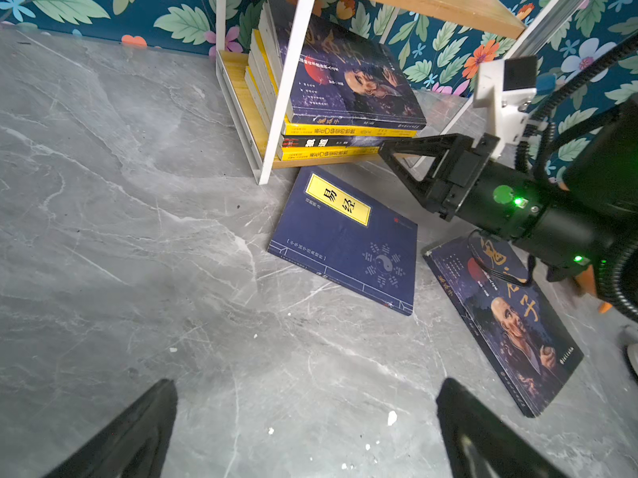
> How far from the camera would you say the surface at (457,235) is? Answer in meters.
0.443 m
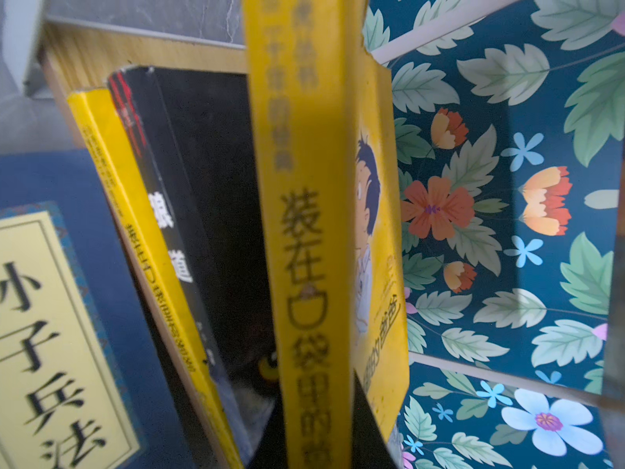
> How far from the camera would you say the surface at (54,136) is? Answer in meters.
0.107 m
